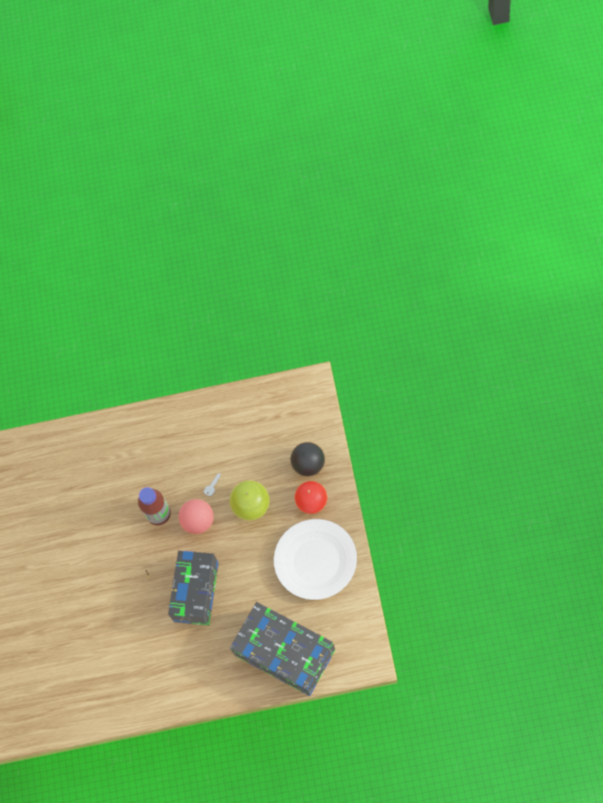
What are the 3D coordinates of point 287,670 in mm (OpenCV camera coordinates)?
(-25, 486, 2625)

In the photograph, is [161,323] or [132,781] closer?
[132,781]

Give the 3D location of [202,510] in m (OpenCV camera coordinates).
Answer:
(-0.189, 0.207, 2.763)

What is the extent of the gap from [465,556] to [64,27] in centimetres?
191.8

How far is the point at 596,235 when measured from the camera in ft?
12.173

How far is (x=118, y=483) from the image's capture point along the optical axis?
2.869 metres

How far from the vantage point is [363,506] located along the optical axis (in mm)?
3497

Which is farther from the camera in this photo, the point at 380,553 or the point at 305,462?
the point at 380,553

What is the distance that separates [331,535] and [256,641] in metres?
0.261

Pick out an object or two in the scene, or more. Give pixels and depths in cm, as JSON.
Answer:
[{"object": "plate", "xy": [315, 559], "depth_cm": 276.4}, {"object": "box", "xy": [193, 587], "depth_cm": 270.6}]

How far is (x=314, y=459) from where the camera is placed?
2780 mm

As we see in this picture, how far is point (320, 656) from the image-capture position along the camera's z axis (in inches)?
103.47

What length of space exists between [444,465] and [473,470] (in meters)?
0.071

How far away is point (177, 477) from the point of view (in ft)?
9.387

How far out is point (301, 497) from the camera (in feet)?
9.062

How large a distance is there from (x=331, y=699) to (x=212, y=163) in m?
1.480

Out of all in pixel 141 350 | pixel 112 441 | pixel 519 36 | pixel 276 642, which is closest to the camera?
pixel 276 642

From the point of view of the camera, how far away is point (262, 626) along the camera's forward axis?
8.729 feet
